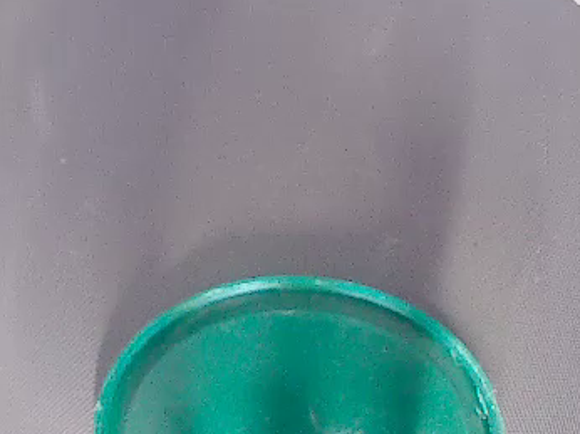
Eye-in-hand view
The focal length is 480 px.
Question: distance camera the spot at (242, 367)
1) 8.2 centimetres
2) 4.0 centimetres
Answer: 1

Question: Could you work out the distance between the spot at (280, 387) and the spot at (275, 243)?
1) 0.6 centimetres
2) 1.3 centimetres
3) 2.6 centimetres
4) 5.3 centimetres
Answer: 3

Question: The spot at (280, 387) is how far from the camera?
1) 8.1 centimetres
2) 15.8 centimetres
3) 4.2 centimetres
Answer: 1

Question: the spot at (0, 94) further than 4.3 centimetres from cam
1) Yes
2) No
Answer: 1

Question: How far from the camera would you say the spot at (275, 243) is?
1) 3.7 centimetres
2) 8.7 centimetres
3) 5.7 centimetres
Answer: 2

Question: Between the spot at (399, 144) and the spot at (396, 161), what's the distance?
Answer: 0.3 centimetres

